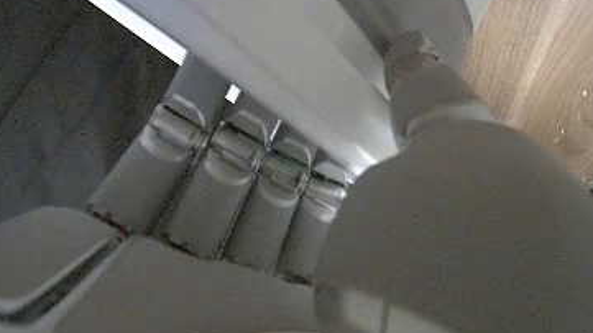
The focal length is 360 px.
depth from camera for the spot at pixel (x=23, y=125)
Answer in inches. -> 22.9 inches
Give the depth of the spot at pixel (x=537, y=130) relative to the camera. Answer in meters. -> 0.455 meters
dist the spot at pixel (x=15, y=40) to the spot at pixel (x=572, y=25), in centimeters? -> 68.3 centimeters
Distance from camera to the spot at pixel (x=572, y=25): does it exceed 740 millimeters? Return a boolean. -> false
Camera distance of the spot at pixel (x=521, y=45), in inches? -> 14.2 inches
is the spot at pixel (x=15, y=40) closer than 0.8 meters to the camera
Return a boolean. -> true
